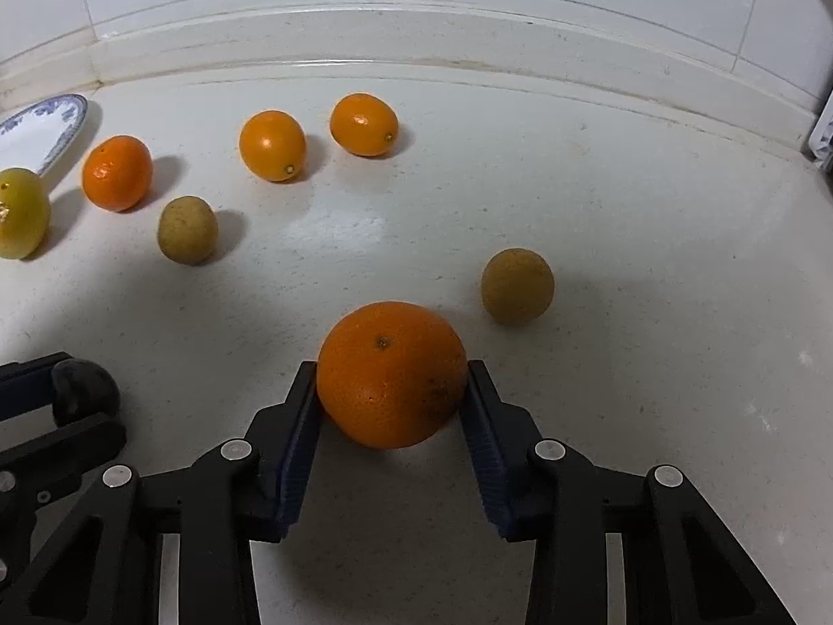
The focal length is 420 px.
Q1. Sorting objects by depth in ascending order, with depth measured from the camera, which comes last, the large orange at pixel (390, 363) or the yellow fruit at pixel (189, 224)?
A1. the yellow fruit

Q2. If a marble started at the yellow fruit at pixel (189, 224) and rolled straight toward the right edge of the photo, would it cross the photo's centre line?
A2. yes

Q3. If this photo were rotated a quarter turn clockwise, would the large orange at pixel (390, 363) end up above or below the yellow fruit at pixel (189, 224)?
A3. below

